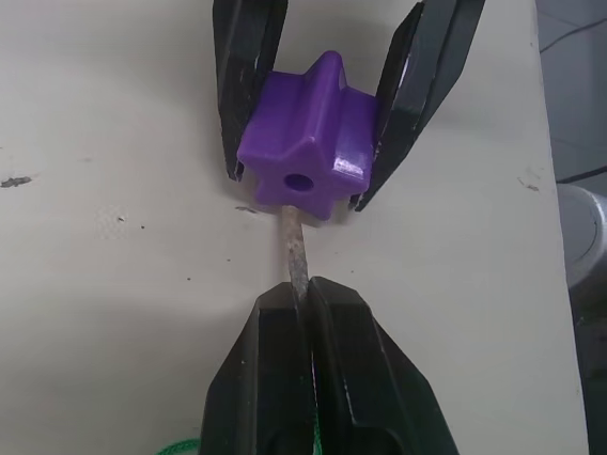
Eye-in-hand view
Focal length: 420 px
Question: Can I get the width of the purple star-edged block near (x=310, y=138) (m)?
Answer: I'd say 0.030m.

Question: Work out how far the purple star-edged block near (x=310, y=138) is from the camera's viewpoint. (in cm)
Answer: Approximately 9.1cm.

